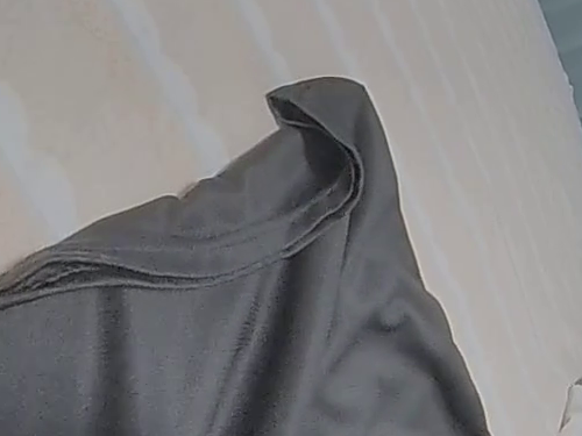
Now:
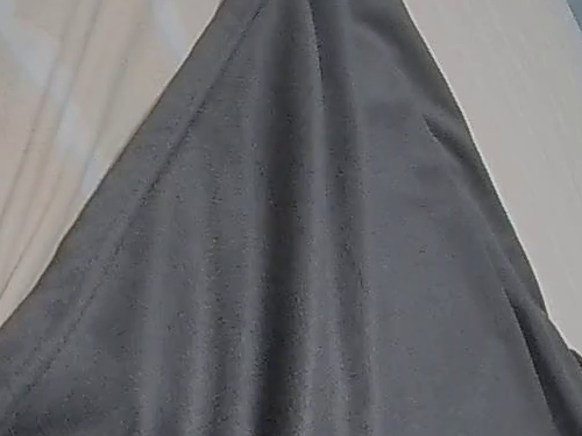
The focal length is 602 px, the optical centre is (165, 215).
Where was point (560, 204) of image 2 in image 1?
[506, 240]
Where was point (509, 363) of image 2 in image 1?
out of view
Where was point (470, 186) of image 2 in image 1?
[385, 235]
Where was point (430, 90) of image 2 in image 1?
[341, 118]
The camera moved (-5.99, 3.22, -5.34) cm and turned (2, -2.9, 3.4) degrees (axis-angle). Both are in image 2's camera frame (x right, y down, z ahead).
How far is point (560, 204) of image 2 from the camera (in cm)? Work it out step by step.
In image 1: (506, 240)
Lens distortion: too large to triangulate
Estimated depth ≈ 53.0 cm
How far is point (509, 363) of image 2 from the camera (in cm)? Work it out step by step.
In image 1: out of view, so can't triangulate
Estimated depth ≈ 34.8 cm
